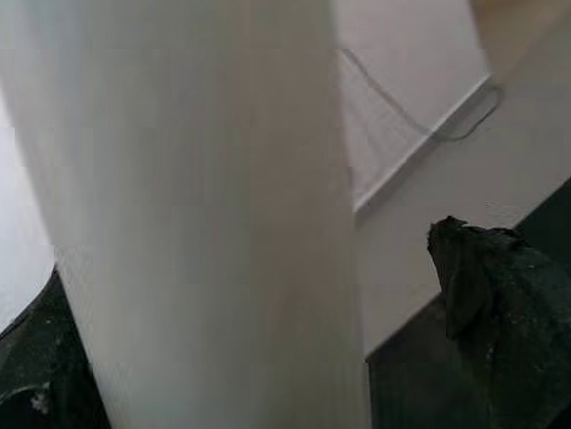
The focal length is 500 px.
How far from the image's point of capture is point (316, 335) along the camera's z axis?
0.065 meters

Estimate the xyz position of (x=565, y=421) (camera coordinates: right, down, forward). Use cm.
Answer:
(3.4, 2.5, 6.5)

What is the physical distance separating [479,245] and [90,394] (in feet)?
0.212

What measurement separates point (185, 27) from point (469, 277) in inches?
2.39

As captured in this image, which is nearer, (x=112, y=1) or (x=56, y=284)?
(x=112, y=1)

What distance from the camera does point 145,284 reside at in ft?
0.183

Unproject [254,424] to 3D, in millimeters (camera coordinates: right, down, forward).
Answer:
(-4, 26, 63)

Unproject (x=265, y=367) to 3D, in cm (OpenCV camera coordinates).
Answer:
(-0.3, 1.8, 6.1)

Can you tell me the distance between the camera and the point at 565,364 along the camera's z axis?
6.6 cm

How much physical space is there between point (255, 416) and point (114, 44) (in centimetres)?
4.6

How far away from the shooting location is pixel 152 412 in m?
0.062

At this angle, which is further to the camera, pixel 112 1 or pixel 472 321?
pixel 472 321

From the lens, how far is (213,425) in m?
0.062

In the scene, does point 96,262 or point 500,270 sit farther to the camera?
point 500,270

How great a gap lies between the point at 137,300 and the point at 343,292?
0.027 meters

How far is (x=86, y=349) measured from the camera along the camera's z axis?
0.065 meters

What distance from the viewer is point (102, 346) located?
0.062 meters

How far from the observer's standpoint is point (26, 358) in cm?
6.2

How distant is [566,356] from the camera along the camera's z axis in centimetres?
6.6

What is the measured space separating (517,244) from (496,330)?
1.7cm

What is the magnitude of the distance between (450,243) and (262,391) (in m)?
0.047
